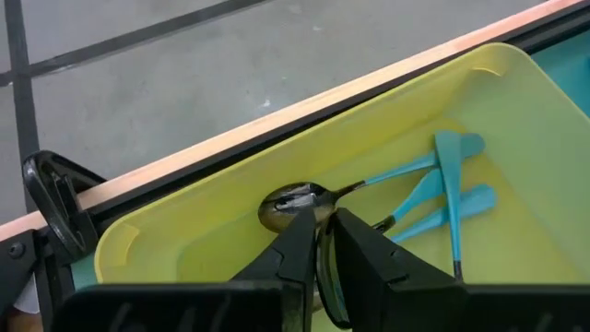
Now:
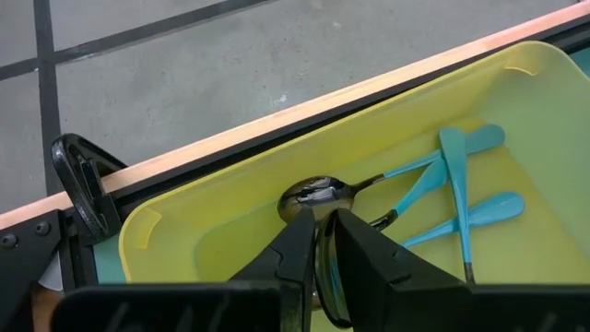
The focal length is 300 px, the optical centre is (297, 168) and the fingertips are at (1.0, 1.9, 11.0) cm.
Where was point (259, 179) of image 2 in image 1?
[240, 187]
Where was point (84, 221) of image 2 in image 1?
[60, 240]
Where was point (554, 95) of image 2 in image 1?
[520, 94]
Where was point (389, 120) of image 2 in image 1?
[364, 124]
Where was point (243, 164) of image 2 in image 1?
[224, 173]
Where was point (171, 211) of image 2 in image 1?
[150, 225]
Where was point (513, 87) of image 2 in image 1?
[483, 87]
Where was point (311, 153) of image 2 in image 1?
[292, 158]
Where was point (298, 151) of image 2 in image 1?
[278, 157]
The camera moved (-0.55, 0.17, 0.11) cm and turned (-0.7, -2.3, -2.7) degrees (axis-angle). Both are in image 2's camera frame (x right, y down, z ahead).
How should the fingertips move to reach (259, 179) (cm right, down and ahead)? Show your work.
In image 1: (240, 187)
Lens distortion: small
Without the rotation = (240, 187) rotated by (0.7, 2.3, 2.7) degrees = (252, 181)
Disparity in x = 252 - 259 = -7 px, too small to triangulate
Estimated depth ~ 17.5 cm
Right of the camera = (x - centre x) * depth / focal length = (259 - 297) * 17.5 / 300 = -2.2 cm
Down from the camera = (y - centre y) * depth / focal length = (179 - 168) * 17.5 / 300 = 0.6 cm
From the fingertips = (right, down, depth) - fingertips = (-2.2, 0.6, 17.5) - (1.0, 1.9, 11.0) = (-3.2, -1.3, 6.5) cm
Between the fingers? no
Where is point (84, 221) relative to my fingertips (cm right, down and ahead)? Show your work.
In image 1: (60, 240)
Lens distortion: small
Without the rotation = (60, 240) rotated by (0.7, 2.3, 2.7) degrees = (77, 223)
Disparity in x = 77 - 84 = -7 px, too small to triangulate
Estimated depth ~ 17.8 cm
Right of the camera ~ -12.8 cm
Down from the camera ~ 3.2 cm
From the fingertips = (right, down, depth) - fingertips = (-12.8, 3.2, 17.8) - (1.0, 1.9, 11.0) = (-13.8, 1.3, 6.8) cm
Between the fingers? no
